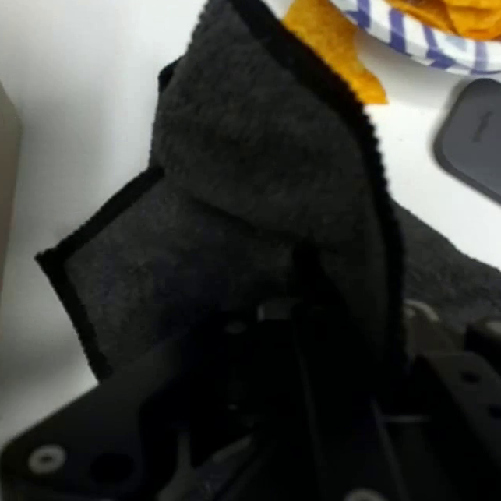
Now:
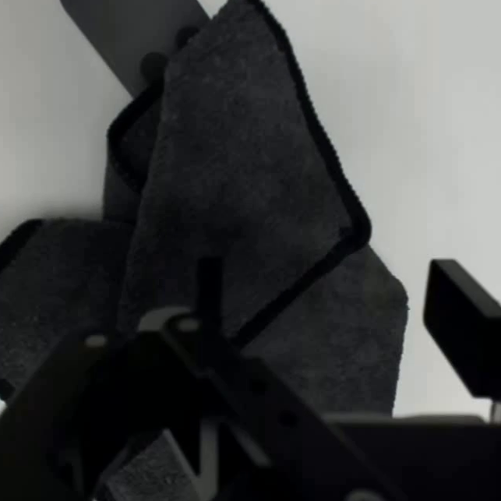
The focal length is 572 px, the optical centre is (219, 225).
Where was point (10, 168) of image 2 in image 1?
hidden
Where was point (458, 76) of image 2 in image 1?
out of view
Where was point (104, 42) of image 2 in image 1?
[497, 187]
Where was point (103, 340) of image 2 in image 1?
on the gripper
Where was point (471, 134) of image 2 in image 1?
out of view
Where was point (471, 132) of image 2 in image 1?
out of view
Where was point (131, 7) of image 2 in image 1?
out of view
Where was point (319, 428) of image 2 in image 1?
on the gripper
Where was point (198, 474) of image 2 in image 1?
on the gripper
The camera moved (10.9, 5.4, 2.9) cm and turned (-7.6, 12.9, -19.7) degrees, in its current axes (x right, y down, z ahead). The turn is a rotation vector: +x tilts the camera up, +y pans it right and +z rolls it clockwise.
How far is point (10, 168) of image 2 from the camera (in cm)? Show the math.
Same point in image 1: hidden, so can't triangulate
Estimated depth ≈ 21.7 cm
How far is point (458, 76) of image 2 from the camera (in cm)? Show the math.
Same point in image 1: out of view, so can't triangulate
Estimated depth ≈ 29.2 cm
